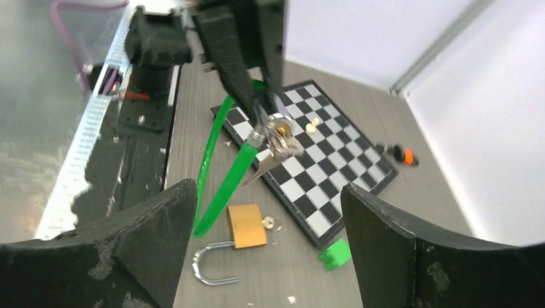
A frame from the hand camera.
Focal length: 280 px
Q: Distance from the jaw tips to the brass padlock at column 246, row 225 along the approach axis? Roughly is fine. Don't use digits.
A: Four inches
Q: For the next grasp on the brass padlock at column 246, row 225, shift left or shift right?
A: Left
